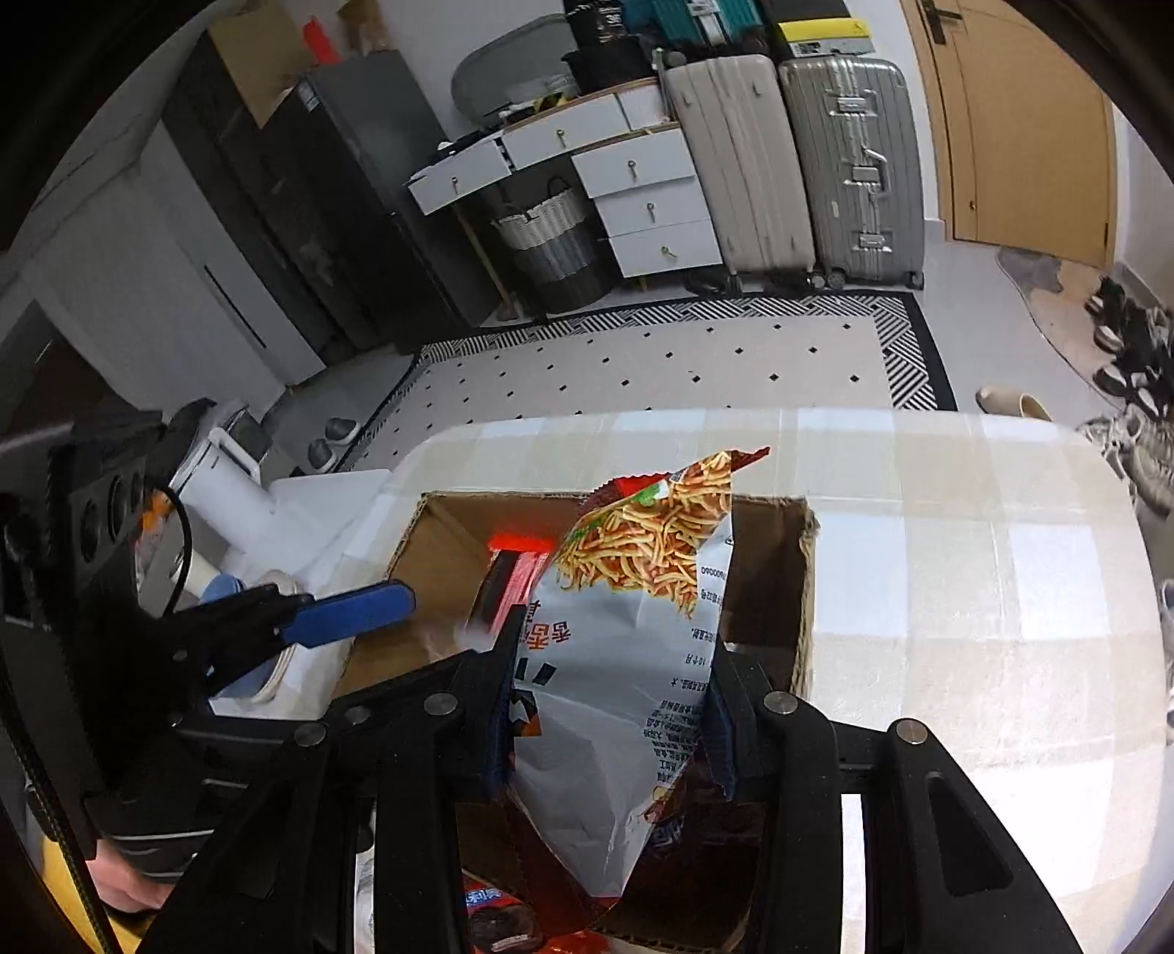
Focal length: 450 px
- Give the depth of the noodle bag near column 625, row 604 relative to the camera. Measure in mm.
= 97
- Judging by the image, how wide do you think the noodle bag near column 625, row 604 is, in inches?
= 1.7
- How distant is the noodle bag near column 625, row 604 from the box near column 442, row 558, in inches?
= 7.1
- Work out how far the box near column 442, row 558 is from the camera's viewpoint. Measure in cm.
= 24.6
